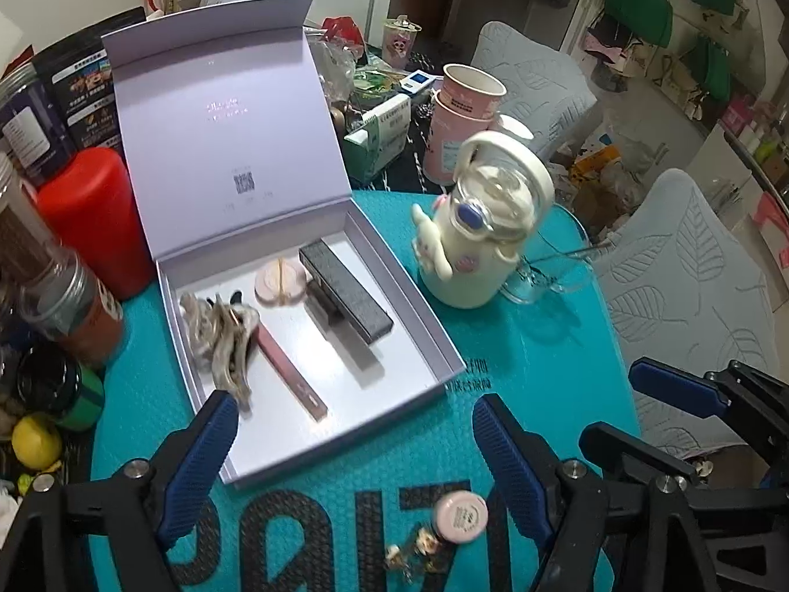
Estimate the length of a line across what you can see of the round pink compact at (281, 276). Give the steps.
Physical size ~ 5.2 cm
Edges: (281, 257), (281, 305)
Size in pixels = 305 - 257 = 48 px
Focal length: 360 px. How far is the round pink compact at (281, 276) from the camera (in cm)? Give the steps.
Distance = focal length * physical size / size in pixels = 360 * 5.2 / 48 = 39.0 cm
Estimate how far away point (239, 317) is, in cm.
31.5
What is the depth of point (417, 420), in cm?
32.0
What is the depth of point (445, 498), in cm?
27.0
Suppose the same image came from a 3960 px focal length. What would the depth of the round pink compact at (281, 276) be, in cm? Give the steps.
Distance = focal length * physical size / size in pixels = 3960 * 5.2 / 48 = 429.0 cm
